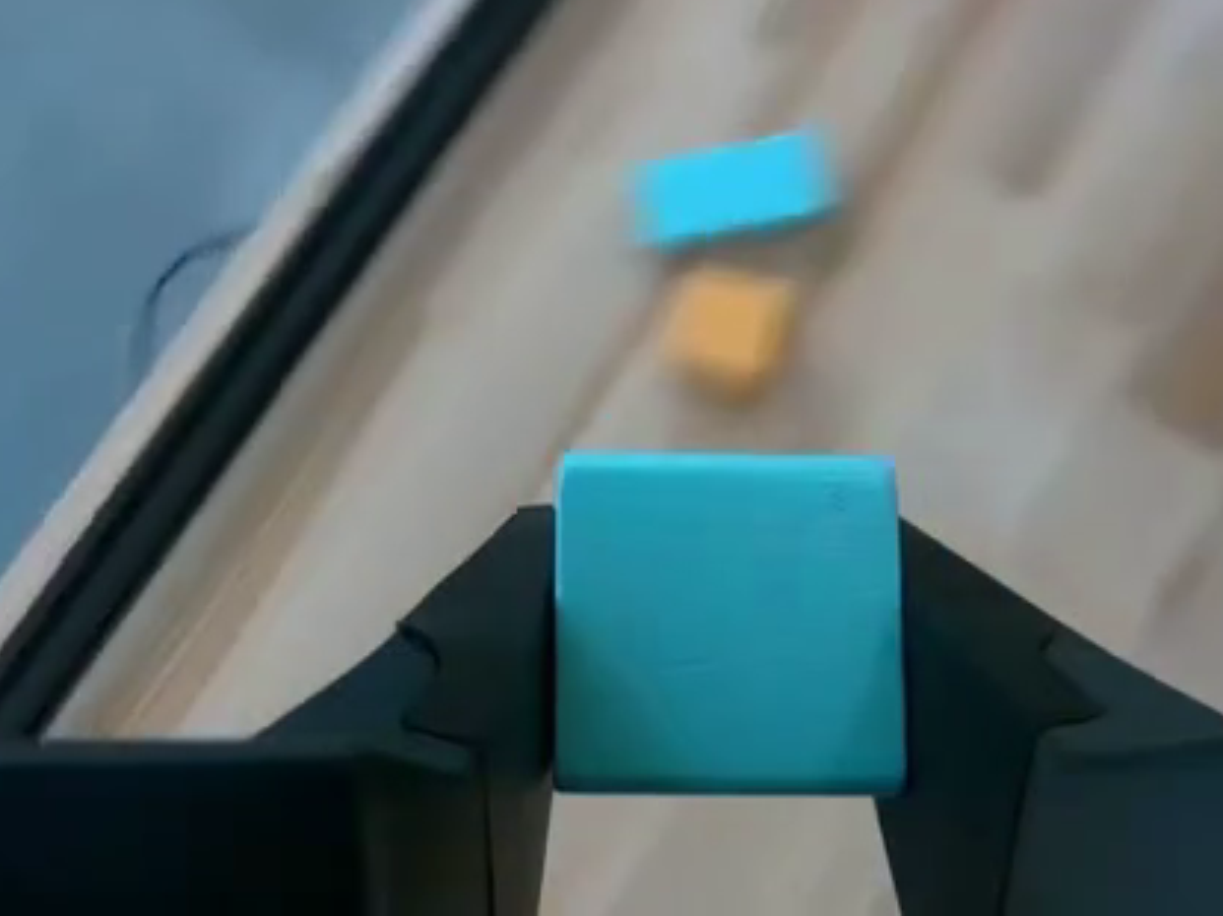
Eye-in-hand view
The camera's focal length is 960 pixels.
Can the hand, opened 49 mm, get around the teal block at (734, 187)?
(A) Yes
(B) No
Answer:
(A) Yes
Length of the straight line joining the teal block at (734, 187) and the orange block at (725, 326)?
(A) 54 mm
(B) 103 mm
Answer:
(A) 54 mm
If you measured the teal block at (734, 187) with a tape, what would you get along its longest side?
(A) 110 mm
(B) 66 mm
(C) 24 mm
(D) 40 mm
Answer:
(B) 66 mm
